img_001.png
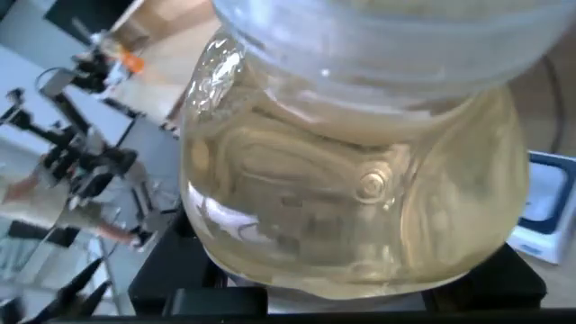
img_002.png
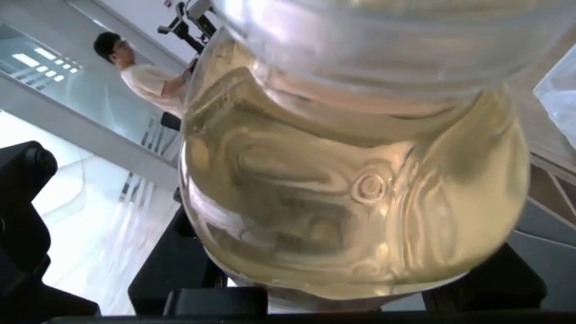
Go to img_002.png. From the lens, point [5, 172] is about 16.9 cm away.
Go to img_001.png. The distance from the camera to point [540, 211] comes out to 32.6 cm.
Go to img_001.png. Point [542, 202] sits 32.7 cm from the camera.
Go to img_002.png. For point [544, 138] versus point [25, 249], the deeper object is point [544, 138].
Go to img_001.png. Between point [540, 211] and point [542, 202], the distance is 1.1 cm.
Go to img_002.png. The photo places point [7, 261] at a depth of 16.9 cm.
